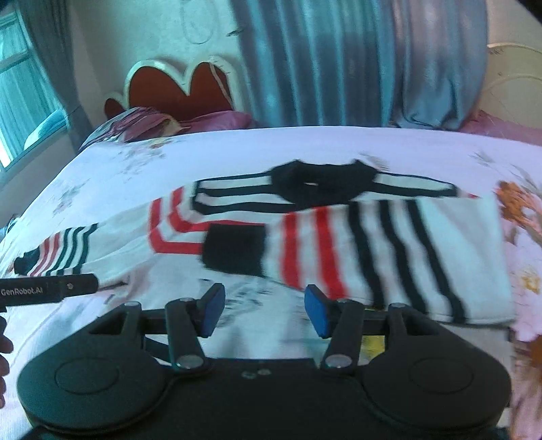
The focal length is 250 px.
Compared with pixel (286, 339), is the white sweater at (237, 237) closer to the camera?
no
From this vantage point, how far off is pixel (232, 36)? Roughly is fine.
1.12m
Does pixel (155, 163) lie farther from the camera than the black collar at (318, 183)?
yes
Is the red heart-shaped headboard at (180, 93) in front of pixel (107, 115), as seen from the camera?
yes
depth of pixel (227, 339)
Roughly is fine.
0.18m
